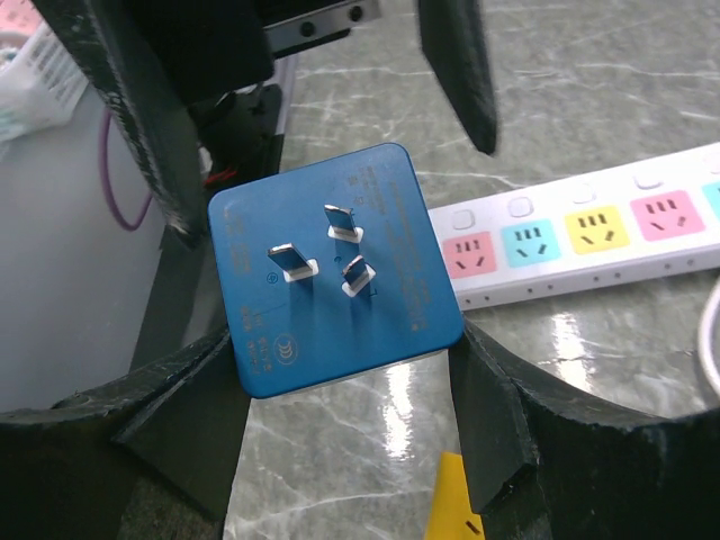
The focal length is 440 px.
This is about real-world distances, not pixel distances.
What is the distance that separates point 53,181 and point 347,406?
540mm

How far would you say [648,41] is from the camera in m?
0.399

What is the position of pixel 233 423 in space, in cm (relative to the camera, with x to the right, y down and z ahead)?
(-3.7, 4.2, 12.0)

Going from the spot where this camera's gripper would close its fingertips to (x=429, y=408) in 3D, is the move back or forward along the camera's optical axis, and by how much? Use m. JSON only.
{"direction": "forward", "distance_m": 0.152}

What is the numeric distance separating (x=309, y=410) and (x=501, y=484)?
26.1 cm

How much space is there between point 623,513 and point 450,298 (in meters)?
0.067

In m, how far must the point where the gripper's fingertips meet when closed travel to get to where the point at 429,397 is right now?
0.178

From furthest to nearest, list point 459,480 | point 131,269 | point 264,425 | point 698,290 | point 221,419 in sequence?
point 131,269 > point 264,425 > point 698,290 > point 459,480 > point 221,419

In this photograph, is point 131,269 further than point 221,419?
Yes

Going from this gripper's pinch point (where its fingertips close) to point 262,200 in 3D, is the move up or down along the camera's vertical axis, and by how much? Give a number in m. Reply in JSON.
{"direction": "up", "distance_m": 0.037}

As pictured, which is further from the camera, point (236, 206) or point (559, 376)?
point (559, 376)

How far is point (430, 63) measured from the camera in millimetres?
157

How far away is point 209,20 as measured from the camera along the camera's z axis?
0.505ft

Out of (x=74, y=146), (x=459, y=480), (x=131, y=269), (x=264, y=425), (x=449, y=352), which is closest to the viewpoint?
(x=449, y=352)

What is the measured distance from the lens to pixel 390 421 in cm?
30.5

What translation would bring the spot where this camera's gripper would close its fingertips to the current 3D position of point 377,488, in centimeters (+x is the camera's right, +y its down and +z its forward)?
(1.1, 12.5, 13.7)

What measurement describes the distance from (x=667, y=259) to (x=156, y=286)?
42.6 cm

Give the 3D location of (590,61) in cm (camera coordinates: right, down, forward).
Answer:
(20.7, -19.3, 40.9)

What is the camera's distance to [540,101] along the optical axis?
15.91 inches

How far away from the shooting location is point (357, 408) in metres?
0.317

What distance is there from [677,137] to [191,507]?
40.4cm

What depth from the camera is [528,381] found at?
88 mm

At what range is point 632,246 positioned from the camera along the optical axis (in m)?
0.277

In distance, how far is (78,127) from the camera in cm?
64.9

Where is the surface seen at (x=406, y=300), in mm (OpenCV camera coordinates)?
(10, 8, 114)

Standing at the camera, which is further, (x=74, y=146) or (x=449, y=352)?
(x=74, y=146)

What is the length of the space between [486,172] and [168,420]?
1.146ft
